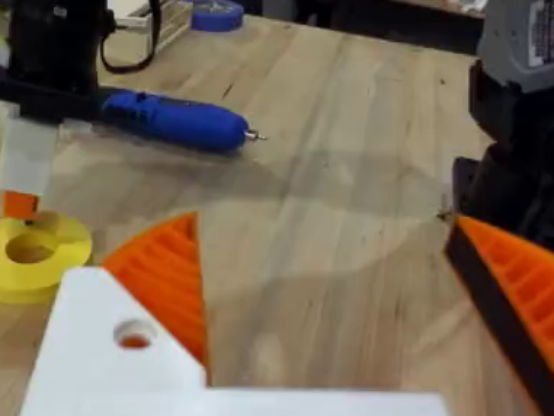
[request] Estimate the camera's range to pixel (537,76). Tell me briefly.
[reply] Approximately 16.0 in.
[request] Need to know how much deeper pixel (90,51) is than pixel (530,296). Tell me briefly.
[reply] That's about 4.1 in.
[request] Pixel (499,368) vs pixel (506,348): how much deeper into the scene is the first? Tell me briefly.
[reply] I'd say 7.1 in.
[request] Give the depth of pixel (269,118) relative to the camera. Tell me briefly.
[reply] That's 25.2 in.
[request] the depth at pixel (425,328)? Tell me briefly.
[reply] About 15.8 in from the camera.
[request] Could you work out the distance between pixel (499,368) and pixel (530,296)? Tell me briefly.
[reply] Roughly 8.0 in in a straight line.
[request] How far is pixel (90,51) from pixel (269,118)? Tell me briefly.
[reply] Approximately 13.7 in.
